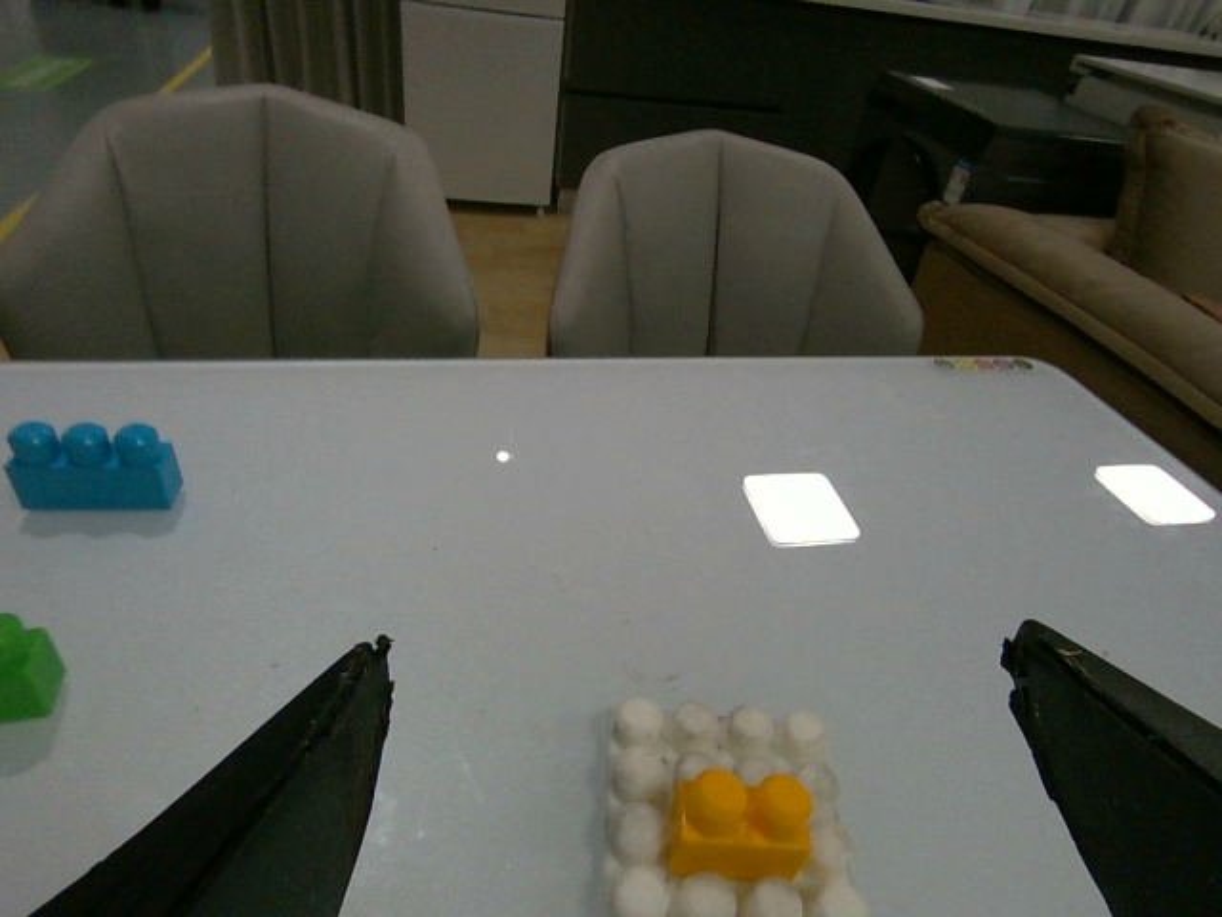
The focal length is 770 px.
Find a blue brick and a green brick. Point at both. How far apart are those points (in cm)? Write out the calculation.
Blue brick: pixel (94, 469), depth ≈ 51.1 cm
Green brick: pixel (23, 669), depth ≈ 38.7 cm
Gap across the image ≈ 11.4 cm
Depth gap = 51.1 − 38.7 = 12.4 cm
Straight-line distance = √(gap across the image² + depth gap²) = √(11.4² + 12.4²) = 16.8 cm
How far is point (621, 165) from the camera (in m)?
0.93
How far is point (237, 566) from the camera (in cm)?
51.4
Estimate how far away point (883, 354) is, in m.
0.97
